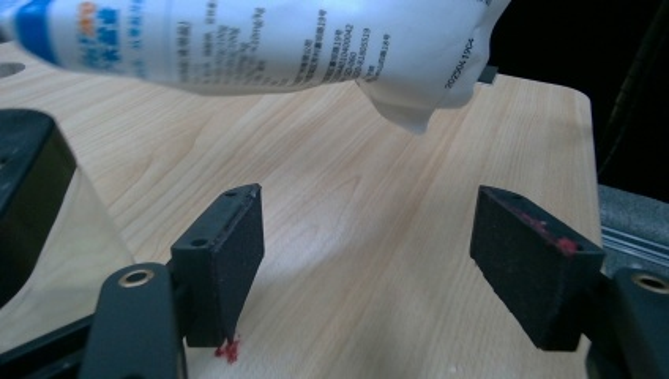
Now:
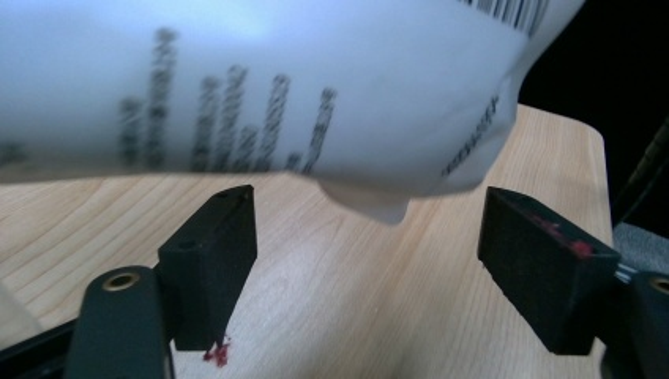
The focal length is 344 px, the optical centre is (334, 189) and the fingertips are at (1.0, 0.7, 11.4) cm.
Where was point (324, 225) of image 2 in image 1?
[343, 183]
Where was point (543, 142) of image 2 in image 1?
[534, 107]
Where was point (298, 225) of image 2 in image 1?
[322, 184]
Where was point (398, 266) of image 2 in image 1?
[404, 219]
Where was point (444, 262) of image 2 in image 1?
[446, 209]
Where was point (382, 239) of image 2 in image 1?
[396, 189]
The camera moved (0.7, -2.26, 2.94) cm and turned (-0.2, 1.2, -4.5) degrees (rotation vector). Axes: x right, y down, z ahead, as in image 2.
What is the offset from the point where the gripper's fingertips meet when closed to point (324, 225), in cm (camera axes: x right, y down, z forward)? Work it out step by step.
Match in image 1: (343, 183)
Lens distortion: small
With the camera's turn undone = (343, 183) rotated by (0.2, -1.2, 4.5) degrees = (336, 182)
Disparity in y = 182 − 225 = -43 px
Pixels from centre = 182 − 189 = -7 px
Depth = (focal length × move down − pixels from centre × move ahead) / disparity = (344 × (-2.26) − (-7) × 2.94) / (-43) = (-777.44 − (-20.58)) / (-43) = -756.86 / (-43) = 17.6 cm
Right of the camera = (x − centre x) × depth / focal length = (324 − 334) × 17.6 / 344 = -0.5 cm
Down from the camera = (y − centre y) × depth / focal length = (225 − 189) × 17.6 / 344 = 1.8 cm
Offset = (right, down, depth) − fingertips = (-0.5, 1.8, 17.6) − (1.0, 0.7, 11.4) = (-1.5, 1.1, 6.2) cm
Between the fingers? no
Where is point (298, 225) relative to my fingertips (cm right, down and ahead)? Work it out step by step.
Match in image 1: (322, 184)
Lens distortion: small
With the camera's turn undone = (322, 184) rotated by (0.2, -1.2, 4.5) degrees = (315, 182)
Disparity in y = 182 − 225 = -43 px
Pixels from centre = 182 − 189 = -7 px
Depth = (focal length × move down − pixels from centre × move ahead) / disparity = (344 × (-2.26) − (-7) × 2.94) / (-43) = (-777.44 − (-20.58)) / (-43) = -756.86 / (-43) = 17.6 cm
Right of the camera = (x − centre x) × depth / focal length = (298 − 334) × 17.6 / 344 = -1.8 cm
Down from the camera = (y − centre y) × depth / focal length = (225 − 189) × 17.6 / 344 = 1.8 cm
Offset = (right, down, depth) − fingertips = (-1.8, 1.8, 17.6) − (1.0, 0.7, 11.4) = (-2.8, 1.1, 6.2) cm
Between the fingers? no
